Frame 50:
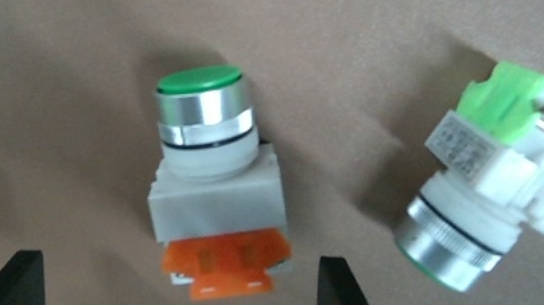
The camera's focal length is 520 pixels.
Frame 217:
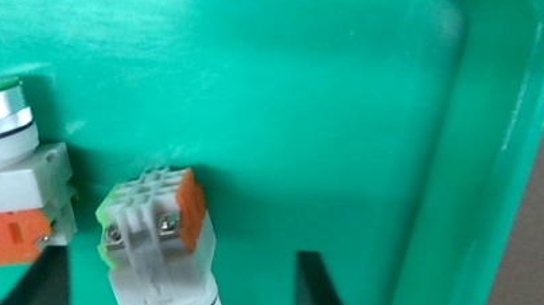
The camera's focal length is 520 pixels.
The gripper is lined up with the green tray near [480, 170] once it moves 10 centimetres to the right and 4 centimetres up.
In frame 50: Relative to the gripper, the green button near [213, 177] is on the right.
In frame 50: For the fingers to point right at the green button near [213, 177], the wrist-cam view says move up.
